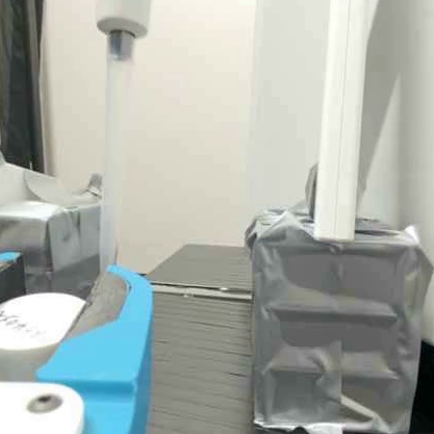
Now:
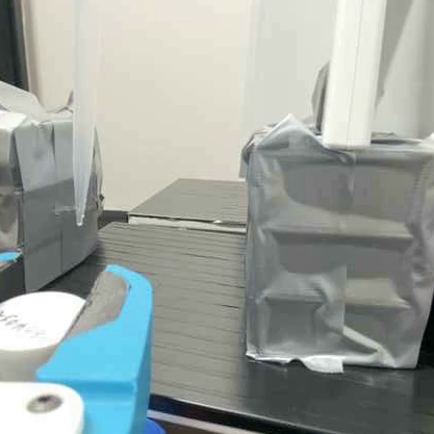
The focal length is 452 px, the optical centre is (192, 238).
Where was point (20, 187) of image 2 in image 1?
[50, 267]
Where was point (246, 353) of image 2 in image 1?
[254, 421]
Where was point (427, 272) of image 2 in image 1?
[411, 346]
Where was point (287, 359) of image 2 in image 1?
[292, 427]
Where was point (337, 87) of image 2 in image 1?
[324, 191]
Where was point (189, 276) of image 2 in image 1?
[199, 344]
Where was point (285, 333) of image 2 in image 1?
[289, 402]
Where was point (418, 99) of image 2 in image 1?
[397, 191]
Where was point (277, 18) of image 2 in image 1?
[273, 109]
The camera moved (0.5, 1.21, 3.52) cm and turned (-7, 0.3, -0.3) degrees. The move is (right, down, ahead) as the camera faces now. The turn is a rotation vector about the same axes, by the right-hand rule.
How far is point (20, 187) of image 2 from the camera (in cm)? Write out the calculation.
Match in image 1: (50, 267)
Lens distortion: small
With the camera's turn undone = (50, 267) rotated by (7, -0.3, 0.3) degrees = (47, 211)
Disparity in x = 47 - 20 = 27 px
Pixels from centre = 47 - 192 = -145 px
Depth = (focal length × move right - pixels from centre × move ahead) / disparity = (452 × 0.5 - (-145) × 3.52) / 27 = (226 - (-510.4)) / 27 = 736.4 / 27 = 27.3 cm
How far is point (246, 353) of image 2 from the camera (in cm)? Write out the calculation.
Match in image 1: (254, 421)
Lens distortion: small
With the camera's turn undone = (254, 421) rotated by (7, -0.3, 0.3) degrees = (248, 360)
Disparity in y = 360 - 353 = 7 px, too small to triangulate
Estimated depth ≈ 23.8 cm
